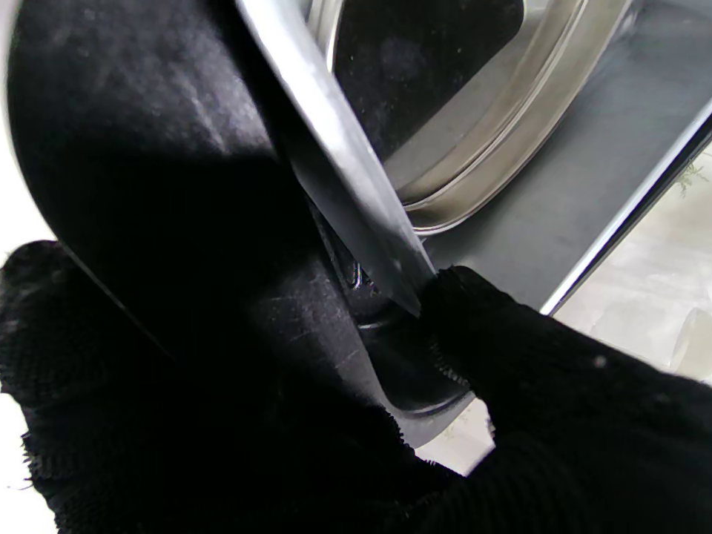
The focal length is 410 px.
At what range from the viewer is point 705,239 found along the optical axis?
77.8 cm

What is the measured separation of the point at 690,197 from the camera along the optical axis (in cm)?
84.9

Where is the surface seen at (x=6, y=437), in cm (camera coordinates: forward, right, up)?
(29.5, -25.2, -12.4)

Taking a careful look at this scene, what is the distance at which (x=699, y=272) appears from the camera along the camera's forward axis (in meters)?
0.738

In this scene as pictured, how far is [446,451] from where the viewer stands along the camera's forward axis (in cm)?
67.5

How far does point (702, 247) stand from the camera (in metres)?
0.769

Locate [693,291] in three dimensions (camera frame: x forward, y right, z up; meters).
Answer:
(0.719, 0.619, -0.046)

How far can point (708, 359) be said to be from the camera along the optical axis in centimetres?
64.8

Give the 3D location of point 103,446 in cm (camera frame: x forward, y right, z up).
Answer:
(7.5, -4.6, -3.3)

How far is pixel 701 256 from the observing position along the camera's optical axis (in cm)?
75.9

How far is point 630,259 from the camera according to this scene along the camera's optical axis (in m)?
0.788

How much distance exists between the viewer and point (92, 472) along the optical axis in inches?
2.90

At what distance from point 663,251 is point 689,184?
218 mm
